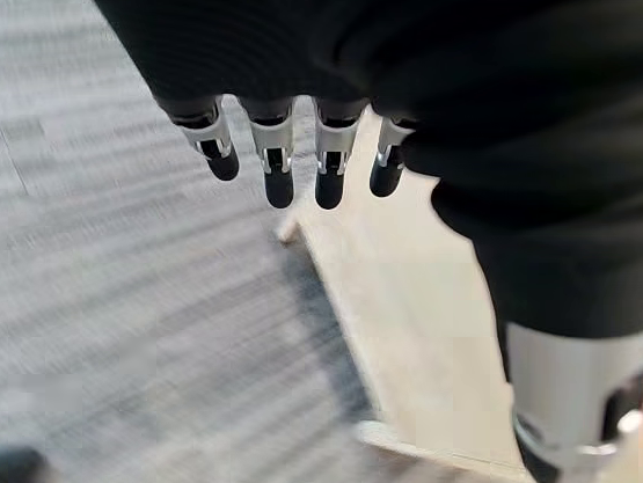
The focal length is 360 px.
* **the spot at pixel x=267, y=275 or the spot at pixel x=521, y=444 in front:** The spot at pixel x=521, y=444.
* **the spot at pixel x=173, y=45 distance from lens:** 69 mm.
* **more distant: the spot at pixel x=518, y=275 or the spot at pixel x=302, y=210:** The spot at pixel x=302, y=210.
* **the spot at pixel x=450, y=166 camera depth:** 65 mm.
* **3D distance between the spot at pixel x=521, y=444 and the spot at pixel x=450, y=166:** 71 mm.
* **the spot at pixel x=156, y=66 depth:** 74 mm.
* **distance between the spot at pixel x=518, y=275 and the spot at pixel x=302, y=210:** 516 mm.
